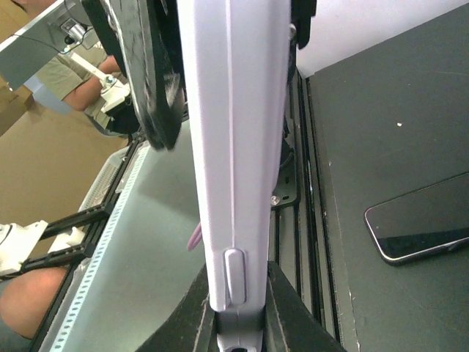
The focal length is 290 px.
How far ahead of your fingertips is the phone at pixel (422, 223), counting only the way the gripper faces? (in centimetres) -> 18.7 cm from the fingertips.
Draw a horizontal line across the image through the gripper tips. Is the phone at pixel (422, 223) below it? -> No.
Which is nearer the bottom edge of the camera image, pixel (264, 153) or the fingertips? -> The fingertips are nearer the bottom of the camera image than pixel (264, 153).
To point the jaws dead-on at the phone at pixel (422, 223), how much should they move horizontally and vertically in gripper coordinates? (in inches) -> Go 7.9 in to the right and 4.3 in down.
